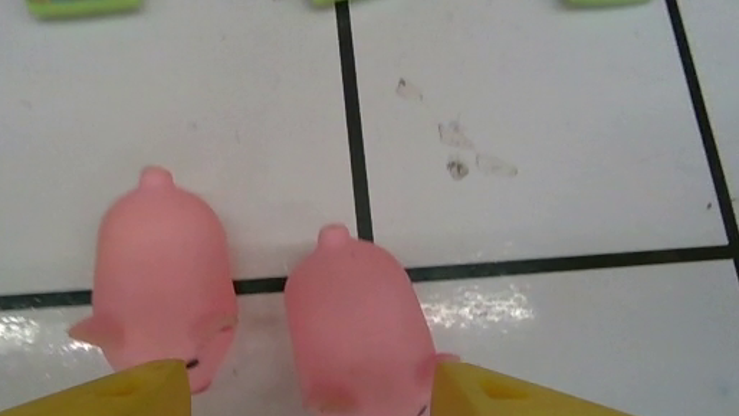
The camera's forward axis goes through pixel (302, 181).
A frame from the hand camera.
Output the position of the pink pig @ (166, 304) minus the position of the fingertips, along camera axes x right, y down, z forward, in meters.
(-0.029, -0.009, 0.022)
